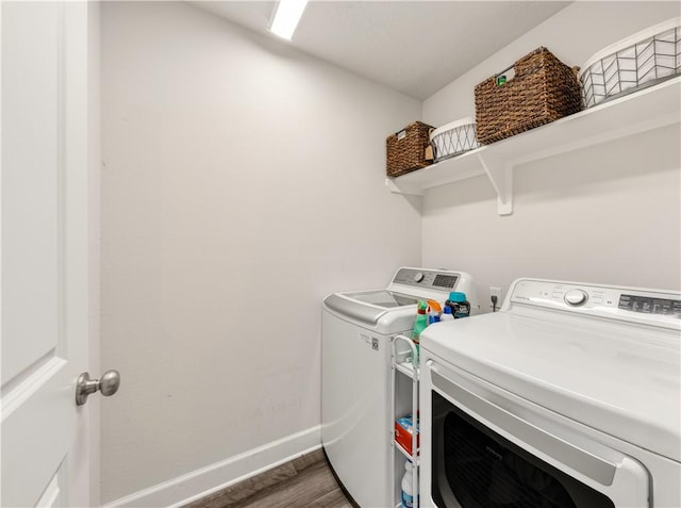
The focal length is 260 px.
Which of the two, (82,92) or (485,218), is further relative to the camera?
(485,218)

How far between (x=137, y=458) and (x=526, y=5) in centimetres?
284

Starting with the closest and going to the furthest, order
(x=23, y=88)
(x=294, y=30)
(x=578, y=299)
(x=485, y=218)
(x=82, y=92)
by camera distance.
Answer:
(x=23, y=88) < (x=82, y=92) < (x=578, y=299) < (x=294, y=30) < (x=485, y=218)

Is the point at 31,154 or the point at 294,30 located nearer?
the point at 31,154

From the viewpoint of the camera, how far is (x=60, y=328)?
1.62 ft

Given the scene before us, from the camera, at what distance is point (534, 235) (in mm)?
1434

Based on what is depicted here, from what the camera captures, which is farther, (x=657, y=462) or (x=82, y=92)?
(x=82, y=92)

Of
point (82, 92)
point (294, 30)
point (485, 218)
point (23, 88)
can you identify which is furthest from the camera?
point (485, 218)

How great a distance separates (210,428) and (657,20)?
8.82ft

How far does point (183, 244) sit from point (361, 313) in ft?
3.05

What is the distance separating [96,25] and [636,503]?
2065mm

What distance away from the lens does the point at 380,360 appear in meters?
1.11

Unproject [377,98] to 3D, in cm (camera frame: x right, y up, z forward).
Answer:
(27, 113, 191)

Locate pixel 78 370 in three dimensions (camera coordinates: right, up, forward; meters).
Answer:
(-0.57, -0.25, 0.57)

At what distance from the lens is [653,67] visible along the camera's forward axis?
0.86 meters

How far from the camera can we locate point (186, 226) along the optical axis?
4.24 feet

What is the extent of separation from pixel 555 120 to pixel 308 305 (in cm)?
149

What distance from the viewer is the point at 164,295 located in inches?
49.1

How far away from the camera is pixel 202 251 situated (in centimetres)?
133

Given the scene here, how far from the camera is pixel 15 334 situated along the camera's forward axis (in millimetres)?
345

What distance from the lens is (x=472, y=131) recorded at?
1.46 m

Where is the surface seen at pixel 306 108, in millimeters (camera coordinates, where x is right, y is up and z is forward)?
(-208, 907, 1627)

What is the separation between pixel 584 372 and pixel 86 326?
1158 mm
